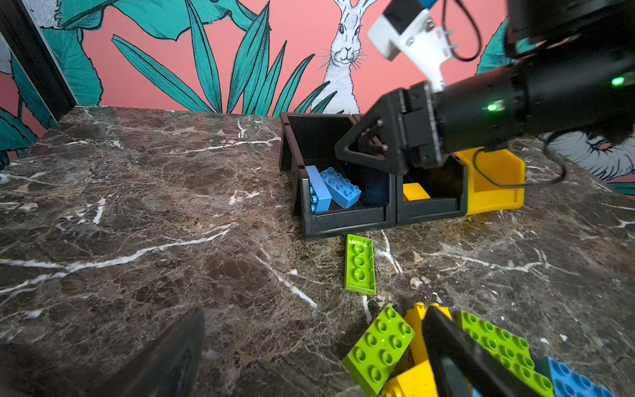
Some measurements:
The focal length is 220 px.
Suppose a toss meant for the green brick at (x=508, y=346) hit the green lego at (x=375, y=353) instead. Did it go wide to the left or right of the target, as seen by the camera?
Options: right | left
left
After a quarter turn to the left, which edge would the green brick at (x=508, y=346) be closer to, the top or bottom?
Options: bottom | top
top
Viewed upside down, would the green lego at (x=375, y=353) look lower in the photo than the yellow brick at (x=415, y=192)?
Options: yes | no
no
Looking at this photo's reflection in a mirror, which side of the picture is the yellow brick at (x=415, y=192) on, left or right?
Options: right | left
left
